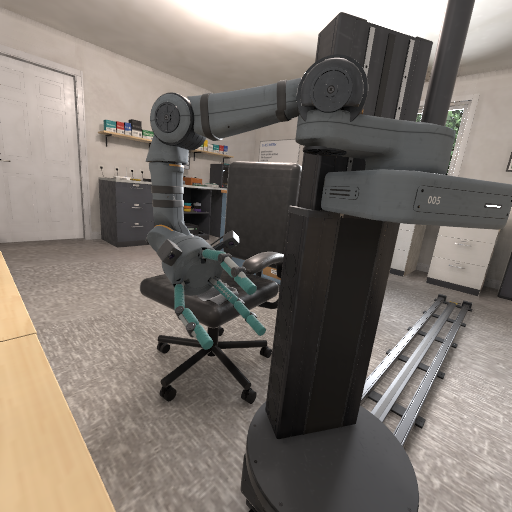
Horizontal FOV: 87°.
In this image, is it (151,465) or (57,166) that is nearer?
(151,465)

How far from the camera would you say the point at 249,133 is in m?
5.443

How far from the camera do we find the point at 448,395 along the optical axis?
1338 mm

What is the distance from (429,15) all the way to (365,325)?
293.2 centimetres

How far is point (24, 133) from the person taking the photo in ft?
10.201

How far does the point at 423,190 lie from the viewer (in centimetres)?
40.4

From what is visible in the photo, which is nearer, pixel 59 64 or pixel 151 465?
pixel 151 465

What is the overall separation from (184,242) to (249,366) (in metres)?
1.114

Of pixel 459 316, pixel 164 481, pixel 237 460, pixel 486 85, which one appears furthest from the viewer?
pixel 486 85

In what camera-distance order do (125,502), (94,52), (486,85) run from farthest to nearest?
(94,52) → (486,85) → (125,502)

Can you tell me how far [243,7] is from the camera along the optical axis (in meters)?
2.383

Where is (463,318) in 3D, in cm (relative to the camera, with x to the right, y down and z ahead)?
(168.3, 50.7, 218.8)

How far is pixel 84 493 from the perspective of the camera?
0.134 m

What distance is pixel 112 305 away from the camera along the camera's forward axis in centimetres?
193.6

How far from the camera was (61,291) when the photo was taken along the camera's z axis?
2.083 meters

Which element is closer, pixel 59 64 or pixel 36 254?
pixel 36 254

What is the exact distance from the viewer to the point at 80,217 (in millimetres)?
3705

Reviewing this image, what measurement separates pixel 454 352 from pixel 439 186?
181.4cm

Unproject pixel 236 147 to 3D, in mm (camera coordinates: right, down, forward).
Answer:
(-382, -2126, 5287)

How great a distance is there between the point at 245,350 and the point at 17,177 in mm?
3483

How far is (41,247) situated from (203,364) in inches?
116.85

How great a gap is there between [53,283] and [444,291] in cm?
381.5

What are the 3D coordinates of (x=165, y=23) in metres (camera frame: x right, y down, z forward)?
(-0.918, -2.359, 2.738)
